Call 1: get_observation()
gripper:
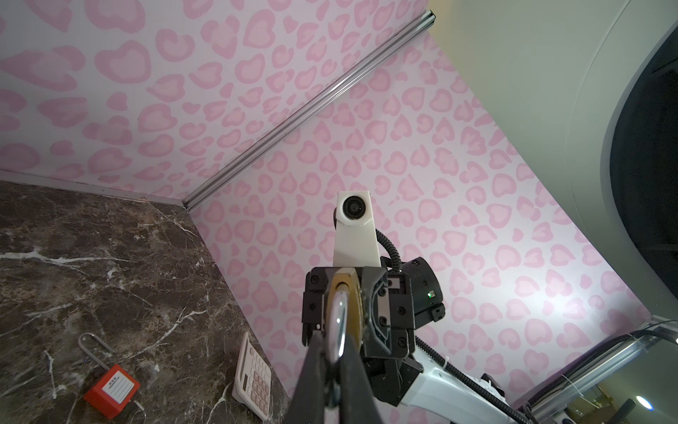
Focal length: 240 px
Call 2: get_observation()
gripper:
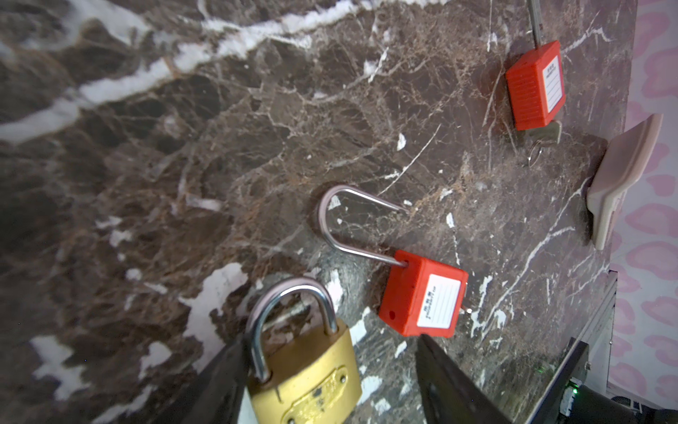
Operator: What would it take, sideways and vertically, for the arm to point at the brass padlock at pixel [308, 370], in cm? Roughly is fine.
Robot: 1 centimeter left, 1 centimeter down
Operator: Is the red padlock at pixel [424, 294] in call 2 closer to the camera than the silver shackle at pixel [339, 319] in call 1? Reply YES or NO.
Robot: NO
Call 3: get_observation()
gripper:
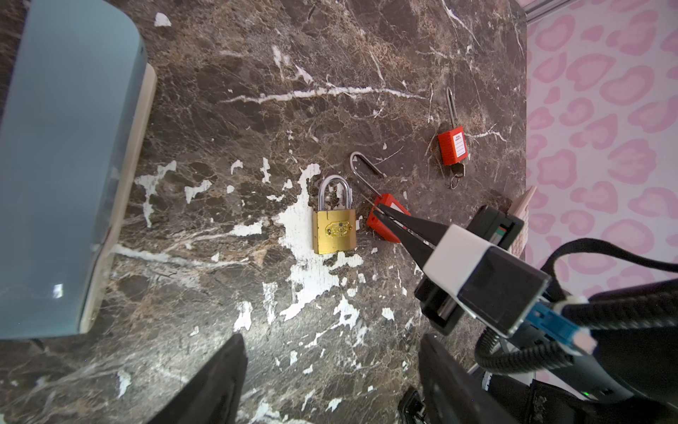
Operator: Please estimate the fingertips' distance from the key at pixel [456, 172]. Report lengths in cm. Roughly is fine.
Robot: approx. 36 centimeters
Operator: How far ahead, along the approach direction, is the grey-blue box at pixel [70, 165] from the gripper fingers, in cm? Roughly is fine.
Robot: approx. 4 centimeters
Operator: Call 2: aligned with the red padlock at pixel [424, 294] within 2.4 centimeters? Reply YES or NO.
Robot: NO
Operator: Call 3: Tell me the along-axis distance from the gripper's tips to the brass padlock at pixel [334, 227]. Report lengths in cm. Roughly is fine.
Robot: approx. 14 centimeters
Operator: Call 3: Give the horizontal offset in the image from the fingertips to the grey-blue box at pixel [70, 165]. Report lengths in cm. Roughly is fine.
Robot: 11 centimeters left
